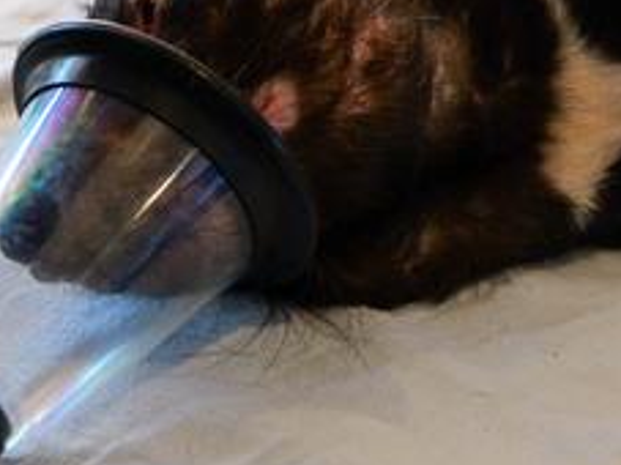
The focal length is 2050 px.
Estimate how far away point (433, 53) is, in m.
0.835
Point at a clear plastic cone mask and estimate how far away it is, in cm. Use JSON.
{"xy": [97, 236], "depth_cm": 70.3}
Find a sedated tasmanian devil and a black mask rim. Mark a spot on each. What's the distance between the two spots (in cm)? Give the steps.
Sedated tasmanian devil: at (586, 39), depth ~ 86.8 cm
Black mask rim: at (192, 121), depth ~ 69.0 cm
Difference in the image plane ~ 13.7 cm
Depth difference = 86.8 - 69.0 = 17.8 cm
Straight-line distance = sqrt(difference in the image plane**2 + depth difference**2) = sqrt(13.7**2 + 17.8**2) = 22.5 cm
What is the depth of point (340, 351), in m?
0.764
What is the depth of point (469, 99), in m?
0.848
